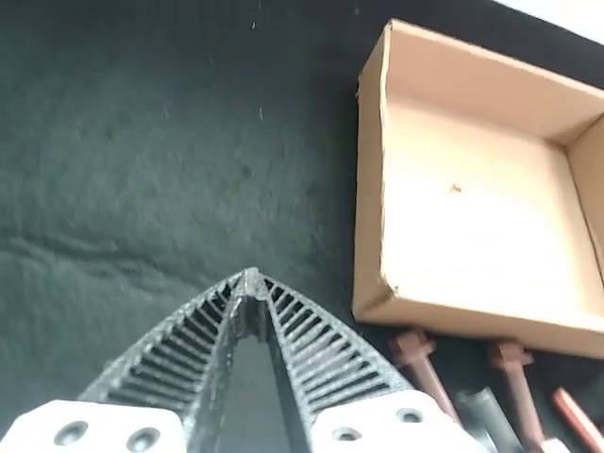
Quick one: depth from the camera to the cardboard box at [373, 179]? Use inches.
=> about 8.2in
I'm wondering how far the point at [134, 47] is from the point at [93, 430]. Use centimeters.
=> about 22.6cm
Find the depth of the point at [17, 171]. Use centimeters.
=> about 19.1cm
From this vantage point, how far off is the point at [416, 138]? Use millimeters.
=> about 266mm
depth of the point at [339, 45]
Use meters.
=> about 0.300m
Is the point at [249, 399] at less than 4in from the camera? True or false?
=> false
